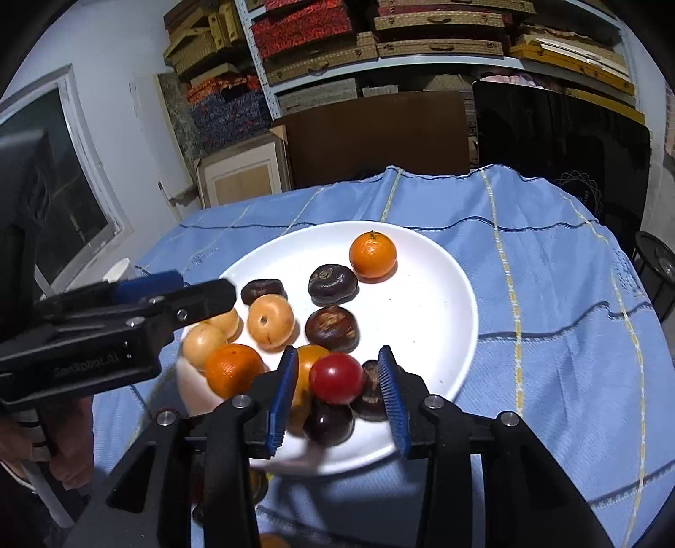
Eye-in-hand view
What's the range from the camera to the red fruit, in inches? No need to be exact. 5
